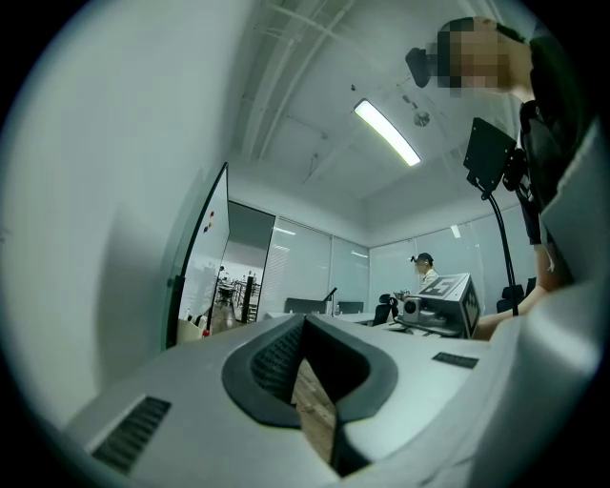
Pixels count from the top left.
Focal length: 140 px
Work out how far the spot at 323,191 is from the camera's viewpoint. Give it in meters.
2.979
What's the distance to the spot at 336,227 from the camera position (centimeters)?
291.3
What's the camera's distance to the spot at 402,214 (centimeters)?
269.0
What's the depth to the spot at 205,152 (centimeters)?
117.1
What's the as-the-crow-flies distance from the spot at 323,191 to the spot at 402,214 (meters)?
1.778
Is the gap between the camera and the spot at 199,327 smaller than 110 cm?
yes
